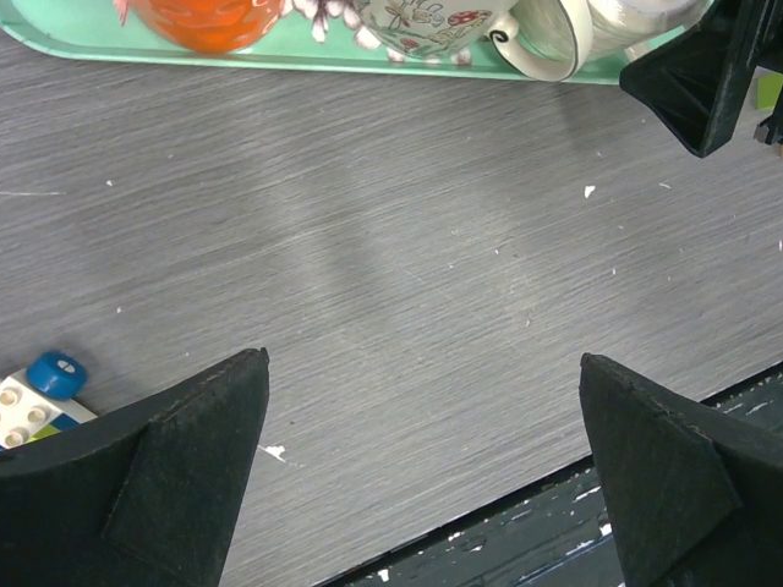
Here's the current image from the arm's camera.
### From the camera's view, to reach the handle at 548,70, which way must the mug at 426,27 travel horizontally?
right

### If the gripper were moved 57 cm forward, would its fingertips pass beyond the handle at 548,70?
Yep

